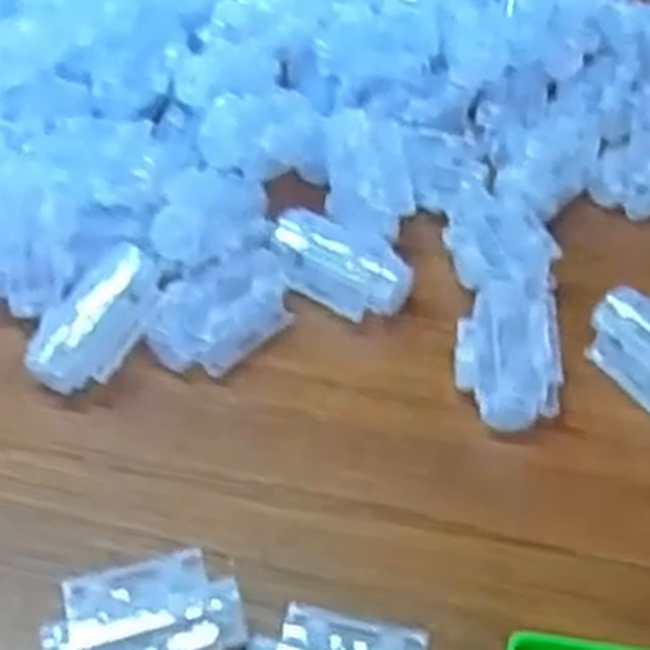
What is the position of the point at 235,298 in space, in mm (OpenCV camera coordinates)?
(-40, -12, 505)

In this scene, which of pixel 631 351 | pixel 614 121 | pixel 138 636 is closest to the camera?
pixel 138 636

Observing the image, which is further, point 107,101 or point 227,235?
point 107,101

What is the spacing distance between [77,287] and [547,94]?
29.7 cm

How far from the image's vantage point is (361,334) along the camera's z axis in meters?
0.53

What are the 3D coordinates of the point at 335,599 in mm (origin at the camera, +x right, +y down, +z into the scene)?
(4, 105, 436)

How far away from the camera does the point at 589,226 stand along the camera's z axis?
1.946 ft

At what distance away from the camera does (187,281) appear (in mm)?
523

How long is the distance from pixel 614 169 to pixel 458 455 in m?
0.20

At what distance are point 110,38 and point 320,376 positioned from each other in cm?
21.8

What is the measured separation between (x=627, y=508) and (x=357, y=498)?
11.2 centimetres

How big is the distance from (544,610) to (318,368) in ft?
0.48

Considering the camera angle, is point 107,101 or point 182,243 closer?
point 182,243

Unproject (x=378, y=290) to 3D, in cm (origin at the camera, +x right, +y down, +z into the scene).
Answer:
(2.5, -1.6, 52.3)

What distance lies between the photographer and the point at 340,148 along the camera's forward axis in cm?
56.2

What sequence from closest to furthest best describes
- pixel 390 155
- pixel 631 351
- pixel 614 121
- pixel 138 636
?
pixel 138 636, pixel 631 351, pixel 390 155, pixel 614 121

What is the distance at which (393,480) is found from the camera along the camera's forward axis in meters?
0.48

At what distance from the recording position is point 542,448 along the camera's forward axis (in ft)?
1.60

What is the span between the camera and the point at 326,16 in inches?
24.25

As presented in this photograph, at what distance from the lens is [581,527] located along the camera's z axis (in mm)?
462

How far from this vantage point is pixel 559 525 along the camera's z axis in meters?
0.46

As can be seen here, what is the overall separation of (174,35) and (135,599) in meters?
0.32
